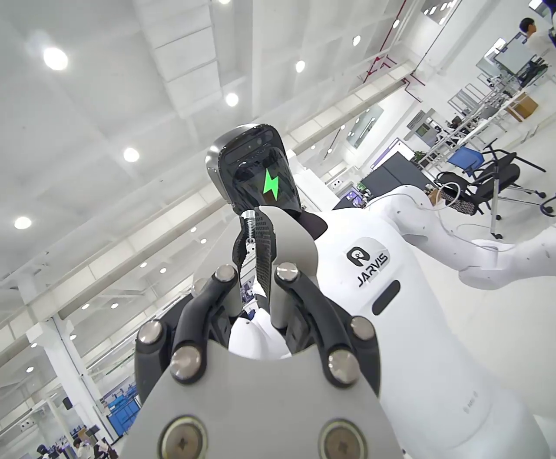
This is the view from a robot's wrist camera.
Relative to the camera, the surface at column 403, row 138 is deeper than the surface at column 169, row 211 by 109 centimetres.
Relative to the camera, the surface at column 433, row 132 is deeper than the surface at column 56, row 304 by 102 centimetres.
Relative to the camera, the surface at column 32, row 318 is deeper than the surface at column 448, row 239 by 290 centimetres.
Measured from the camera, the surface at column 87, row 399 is 356 centimetres away.
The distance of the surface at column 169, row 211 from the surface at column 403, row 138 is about 579 centimetres.
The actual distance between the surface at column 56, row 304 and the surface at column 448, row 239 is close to 517 centimetres.
